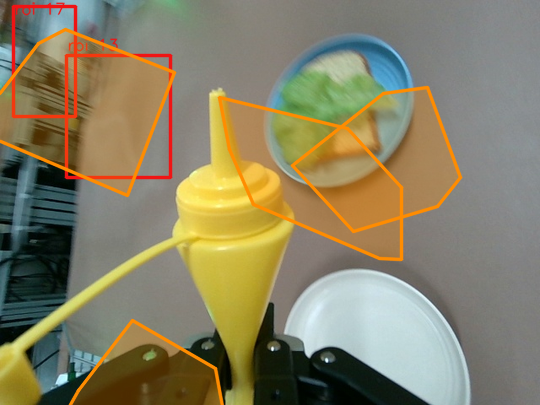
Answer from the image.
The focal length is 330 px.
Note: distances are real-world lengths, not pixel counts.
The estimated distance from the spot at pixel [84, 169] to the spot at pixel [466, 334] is 80.3 centimeters.
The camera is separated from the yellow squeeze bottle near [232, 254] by 10.5 centimeters.
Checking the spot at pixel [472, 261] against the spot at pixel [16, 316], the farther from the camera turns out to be the spot at pixel [16, 316].
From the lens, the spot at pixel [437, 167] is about 35.1 centimeters away.
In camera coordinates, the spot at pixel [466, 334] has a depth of 31.8 centimeters.
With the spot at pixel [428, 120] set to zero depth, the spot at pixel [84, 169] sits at 40.3 centimeters.
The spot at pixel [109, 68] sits 75.3 centimeters from the camera.
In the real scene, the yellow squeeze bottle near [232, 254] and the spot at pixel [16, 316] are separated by 144.8 centimeters, point to point.
